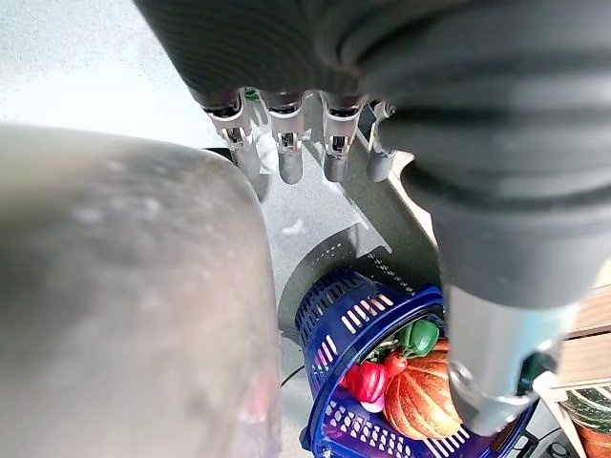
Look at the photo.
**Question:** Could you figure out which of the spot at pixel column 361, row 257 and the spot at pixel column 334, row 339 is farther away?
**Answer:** spot at pixel column 361, row 257

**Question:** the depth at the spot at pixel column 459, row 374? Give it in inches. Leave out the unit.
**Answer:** 3.1

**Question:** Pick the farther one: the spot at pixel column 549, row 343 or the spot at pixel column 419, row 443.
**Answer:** spot at pixel column 419, row 443

